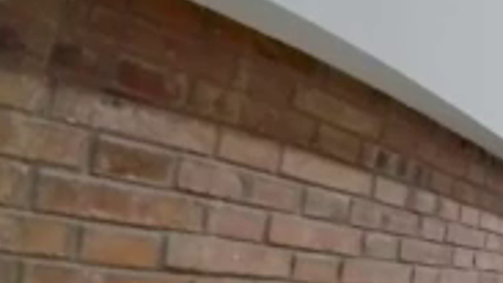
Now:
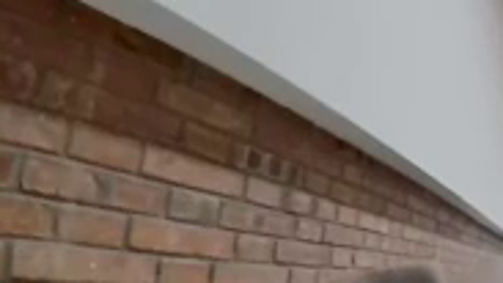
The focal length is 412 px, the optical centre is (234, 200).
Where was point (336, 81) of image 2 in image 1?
[463, 83]
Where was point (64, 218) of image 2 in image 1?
[213, 214]
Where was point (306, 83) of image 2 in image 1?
[436, 87]
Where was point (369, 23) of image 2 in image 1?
[493, 23]
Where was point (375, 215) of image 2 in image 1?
[497, 216]
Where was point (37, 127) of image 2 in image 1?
[190, 132]
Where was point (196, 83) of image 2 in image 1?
[329, 88]
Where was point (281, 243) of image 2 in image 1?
[405, 241]
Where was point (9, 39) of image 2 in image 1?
[164, 53]
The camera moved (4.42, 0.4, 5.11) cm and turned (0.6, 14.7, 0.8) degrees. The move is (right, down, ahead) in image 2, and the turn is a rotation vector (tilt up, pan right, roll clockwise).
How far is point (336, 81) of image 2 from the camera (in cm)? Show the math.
Same point in image 1: (463, 83)
Lens distortion: too large to triangulate
Estimated depth ≈ 74.2 cm
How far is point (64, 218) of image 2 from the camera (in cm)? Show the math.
Same point in image 1: (213, 214)
Lens distortion: too large to triangulate
Estimated depth ≈ 54.5 cm
